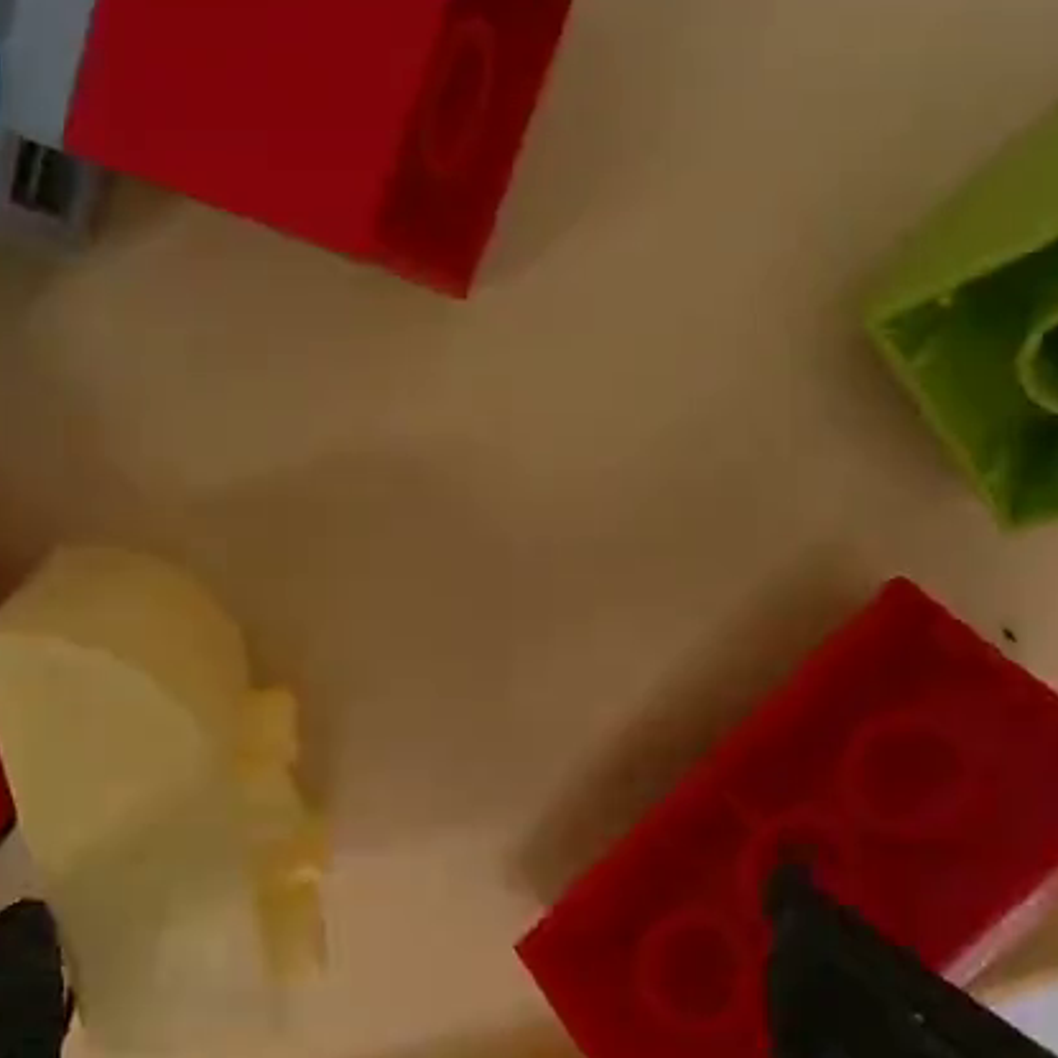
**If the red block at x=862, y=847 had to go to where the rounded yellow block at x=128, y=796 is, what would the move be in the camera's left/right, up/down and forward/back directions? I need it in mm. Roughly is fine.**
left by 75 mm / up by 8 mm / back by 13 mm

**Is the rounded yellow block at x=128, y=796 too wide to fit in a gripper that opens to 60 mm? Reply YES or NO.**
NO

